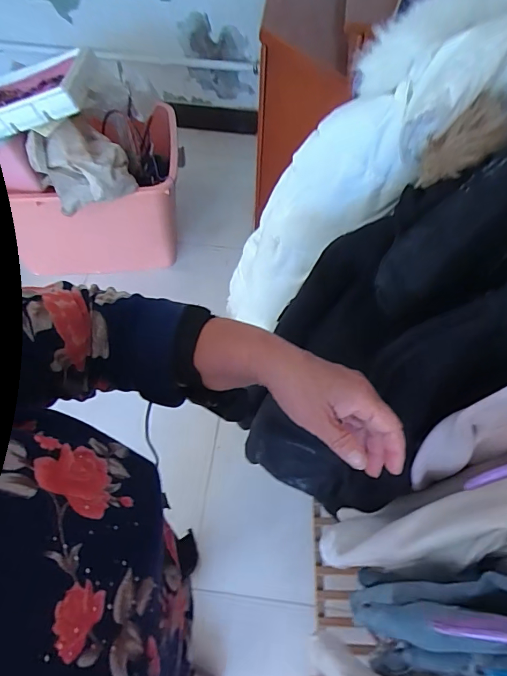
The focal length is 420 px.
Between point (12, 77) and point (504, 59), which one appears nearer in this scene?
point (504, 59)

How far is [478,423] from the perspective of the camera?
0.373 meters

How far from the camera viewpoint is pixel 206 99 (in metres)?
1.748

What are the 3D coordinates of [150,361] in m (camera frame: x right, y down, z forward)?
(-0.092, 0.021, 0.374)

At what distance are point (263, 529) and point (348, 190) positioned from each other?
0.979 m

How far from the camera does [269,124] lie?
1384 millimetres

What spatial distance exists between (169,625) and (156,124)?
1.277 metres

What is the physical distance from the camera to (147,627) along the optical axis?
0.272 m

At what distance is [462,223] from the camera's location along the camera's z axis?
34.1 centimetres

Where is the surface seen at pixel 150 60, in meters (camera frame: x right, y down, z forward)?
(-0.384, -1.035, 1.565)

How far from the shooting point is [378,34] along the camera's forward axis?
1.379 ft

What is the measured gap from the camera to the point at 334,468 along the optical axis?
0.755 metres

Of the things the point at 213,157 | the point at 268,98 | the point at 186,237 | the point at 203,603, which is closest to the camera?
the point at 203,603

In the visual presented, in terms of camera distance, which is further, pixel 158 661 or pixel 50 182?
pixel 50 182

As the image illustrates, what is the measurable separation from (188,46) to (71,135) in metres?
0.770

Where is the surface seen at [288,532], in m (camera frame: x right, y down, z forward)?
(0.096, 0.531, 1.145)

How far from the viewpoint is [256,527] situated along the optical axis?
3.811 ft

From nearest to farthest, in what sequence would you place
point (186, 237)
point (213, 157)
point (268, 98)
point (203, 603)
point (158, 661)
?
point (158, 661) < point (203, 603) < point (268, 98) < point (186, 237) < point (213, 157)

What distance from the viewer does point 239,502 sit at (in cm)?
118.8

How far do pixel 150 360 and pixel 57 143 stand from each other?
0.973 m

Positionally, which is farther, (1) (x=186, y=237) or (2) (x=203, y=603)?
(1) (x=186, y=237)

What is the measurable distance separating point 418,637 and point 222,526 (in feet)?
2.783

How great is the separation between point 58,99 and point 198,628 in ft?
4.297
